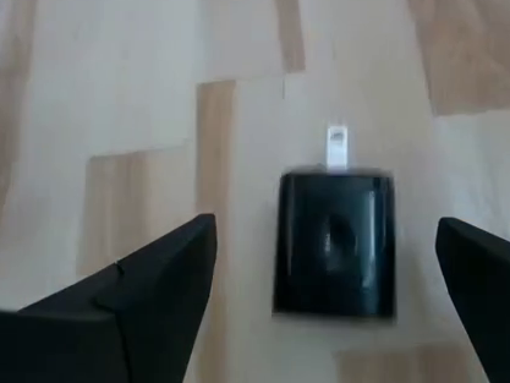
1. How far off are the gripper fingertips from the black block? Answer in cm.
The distance from the fingertips to the black block is 0.8 cm.
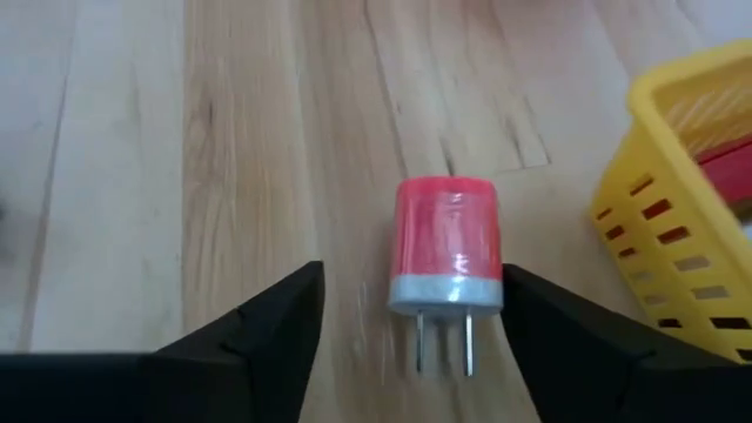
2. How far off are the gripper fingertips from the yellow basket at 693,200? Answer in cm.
The distance from the fingertips to the yellow basket is 6.7 cm.
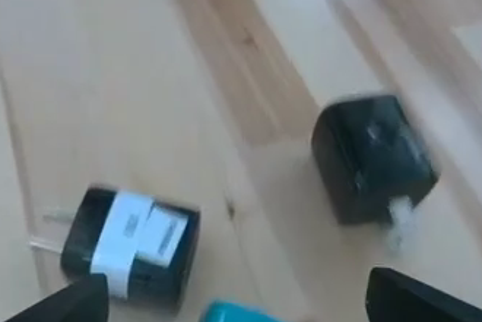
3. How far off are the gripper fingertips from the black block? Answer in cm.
The distance from the fingertips to the black block is 8.3 cm.
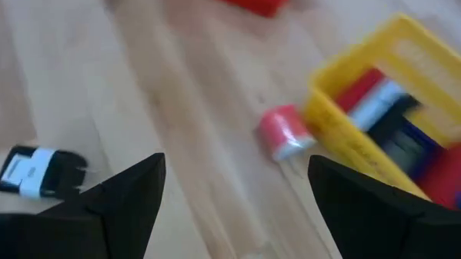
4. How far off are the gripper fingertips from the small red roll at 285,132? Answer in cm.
The distance from the fingertips to the small red roll at 285,132 is 8.6 cm.
